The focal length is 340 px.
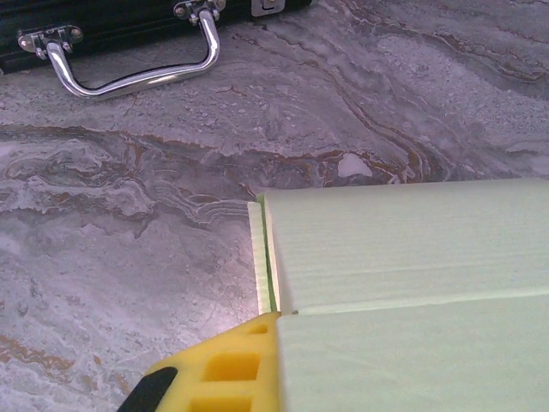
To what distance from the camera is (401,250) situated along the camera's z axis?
0.285ft

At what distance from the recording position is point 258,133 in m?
0.219

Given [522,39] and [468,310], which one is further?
[522,39]

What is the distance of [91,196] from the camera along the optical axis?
193 millimetres

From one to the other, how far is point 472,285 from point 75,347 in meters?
0.173

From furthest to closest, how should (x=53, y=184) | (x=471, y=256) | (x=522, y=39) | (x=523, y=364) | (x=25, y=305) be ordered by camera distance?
(x=522, y=39)
(x=53, y=184)
(x=25, y=305)
(x=471, y=256)
(x=523, y=364)

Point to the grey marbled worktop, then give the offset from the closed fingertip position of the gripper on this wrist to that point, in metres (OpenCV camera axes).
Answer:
[129,215], offset (-0.086, -0.030, 0.097)

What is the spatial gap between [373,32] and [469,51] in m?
0.078

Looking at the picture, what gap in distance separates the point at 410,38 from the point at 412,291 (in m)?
0.262

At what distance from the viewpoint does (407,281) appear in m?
0.073

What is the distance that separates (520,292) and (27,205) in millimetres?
227

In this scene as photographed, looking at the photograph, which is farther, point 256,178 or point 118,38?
point 118,38

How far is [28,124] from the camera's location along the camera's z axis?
0.694 ft

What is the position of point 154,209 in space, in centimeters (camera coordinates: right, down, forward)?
(-7.1, 0.1, 19.3)

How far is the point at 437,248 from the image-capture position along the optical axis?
0.286ft

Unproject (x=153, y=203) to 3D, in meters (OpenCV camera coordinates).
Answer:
(-0.073, -0.002, 0.194)

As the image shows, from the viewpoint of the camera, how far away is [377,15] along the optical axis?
0.910ft

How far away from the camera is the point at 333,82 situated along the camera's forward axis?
242 millimetres
